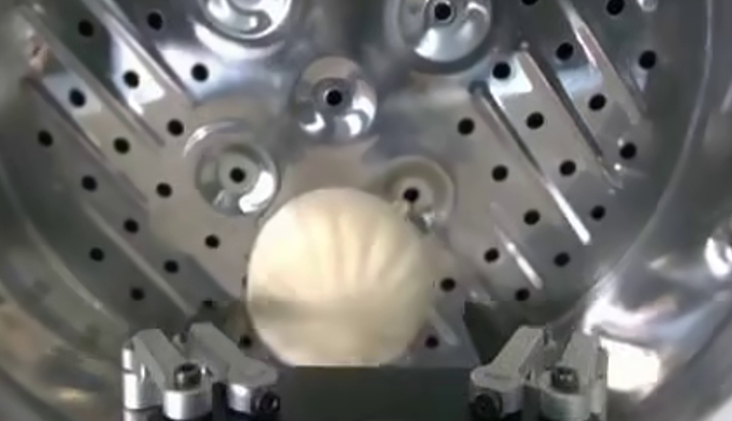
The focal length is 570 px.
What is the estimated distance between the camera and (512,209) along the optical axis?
239mm

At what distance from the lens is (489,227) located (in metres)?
0.243

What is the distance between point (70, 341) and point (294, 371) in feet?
0.365

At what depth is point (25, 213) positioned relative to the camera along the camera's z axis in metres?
0.230

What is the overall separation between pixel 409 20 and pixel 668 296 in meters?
0.138

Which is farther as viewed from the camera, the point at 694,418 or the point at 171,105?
the point at 171,105

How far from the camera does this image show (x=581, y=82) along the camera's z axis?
21.8cm

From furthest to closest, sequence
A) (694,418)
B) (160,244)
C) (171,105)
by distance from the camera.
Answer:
(160,244) > (171,105) > (694,418)

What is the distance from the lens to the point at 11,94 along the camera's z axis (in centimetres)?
21.2

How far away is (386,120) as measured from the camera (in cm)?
22.3

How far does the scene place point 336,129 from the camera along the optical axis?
0.736 ft

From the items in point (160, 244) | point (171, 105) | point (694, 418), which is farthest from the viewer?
point (160, 244)

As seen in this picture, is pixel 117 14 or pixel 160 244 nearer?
pixel 117 14

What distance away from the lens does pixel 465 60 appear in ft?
0.701

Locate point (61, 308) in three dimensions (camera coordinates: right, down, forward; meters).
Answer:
(-0.128, 0.041, 0.232)

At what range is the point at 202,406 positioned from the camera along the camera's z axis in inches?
5.72

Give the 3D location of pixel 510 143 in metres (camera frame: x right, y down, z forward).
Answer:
(0.056, -0.027, 0.228)

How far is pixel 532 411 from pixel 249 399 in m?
0.075

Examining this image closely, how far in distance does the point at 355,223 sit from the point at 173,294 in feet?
0.310

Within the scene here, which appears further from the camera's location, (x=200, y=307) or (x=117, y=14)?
(x=200, y=307)

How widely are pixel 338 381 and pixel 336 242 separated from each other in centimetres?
7.3

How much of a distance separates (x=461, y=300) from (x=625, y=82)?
111 mm

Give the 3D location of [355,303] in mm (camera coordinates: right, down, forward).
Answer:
(-5, 37, 232)
